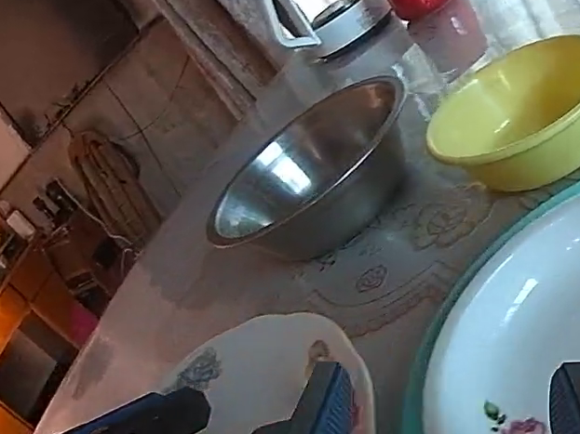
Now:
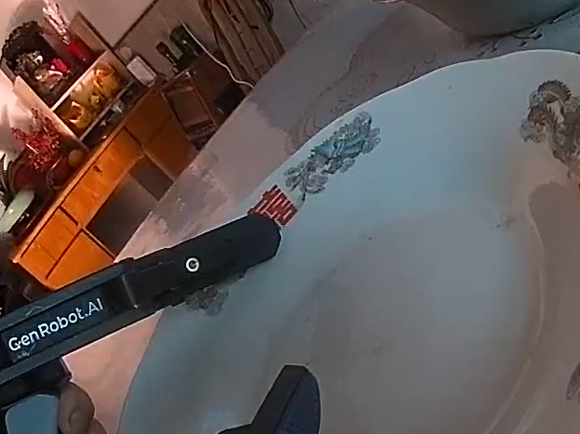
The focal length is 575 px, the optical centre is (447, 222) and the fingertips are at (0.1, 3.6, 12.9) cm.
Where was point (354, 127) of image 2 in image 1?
[205, 358]
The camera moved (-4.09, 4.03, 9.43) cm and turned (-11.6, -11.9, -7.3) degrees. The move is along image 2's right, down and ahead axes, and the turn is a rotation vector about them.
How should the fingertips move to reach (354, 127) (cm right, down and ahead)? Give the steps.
Match in image 1: (205, 358)
Lens distortion: too large to triangulate
Depth by eye ≈ 22.0 cm
Right of the camera ≈ -3.7 cm
Down from the camera ≈ -3.7 cm
From the fingertips = (right, down, depth) − fingertips = (-3.7, -3.7, 22.0) − (0.1, 3.6, 12.9) = (-3.8, -7.3, 9.1) cm
Between the fingers? no
